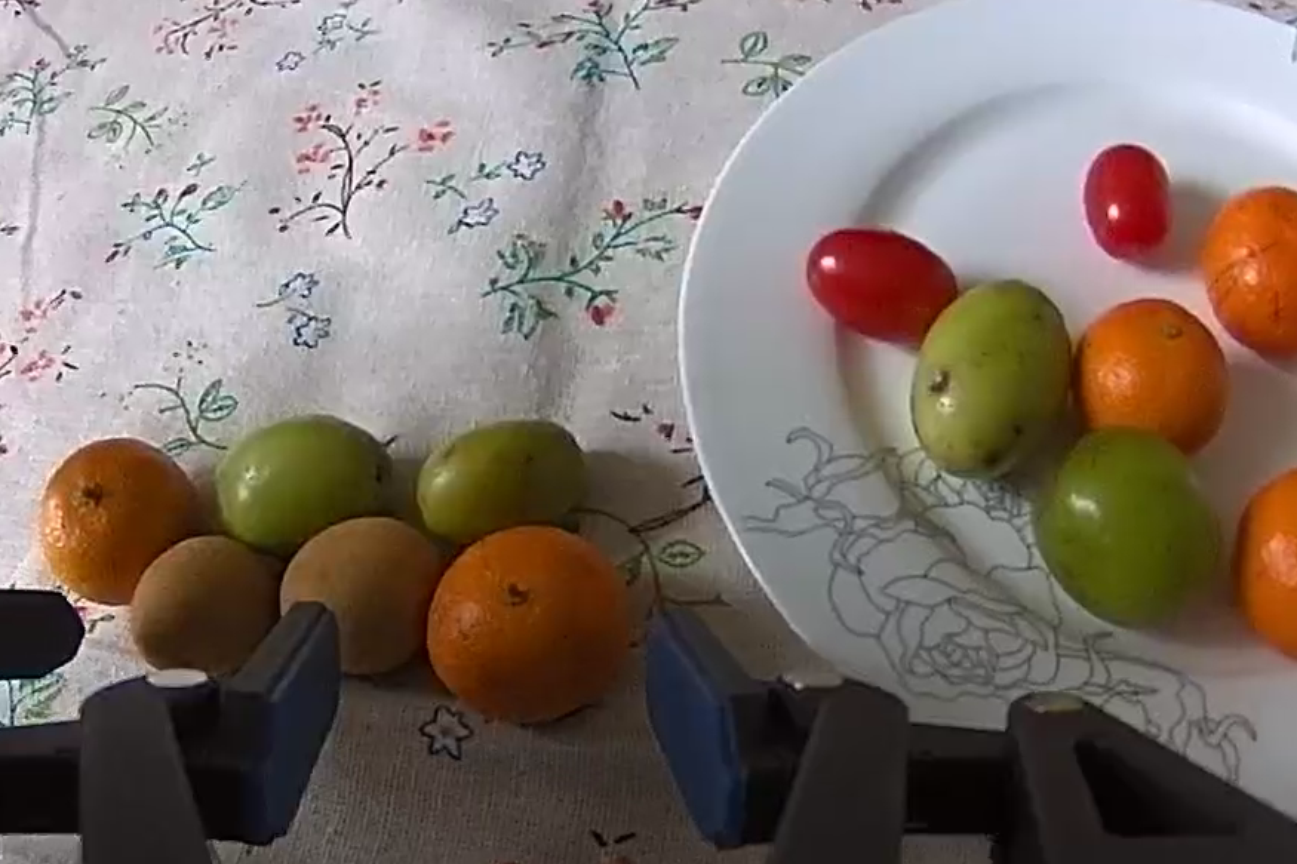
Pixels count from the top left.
To crop the green fruit seen at 990,381 out of this picture while leaving the orange seen at 529,621 in, which edge, left or right, should the crop come from?
Answer: Right
Which way would a fan aimed from the green fruit seen at 990,381 at the orange seen at 529,621 push the air, left or right as seen by the camera?
Answer: Left
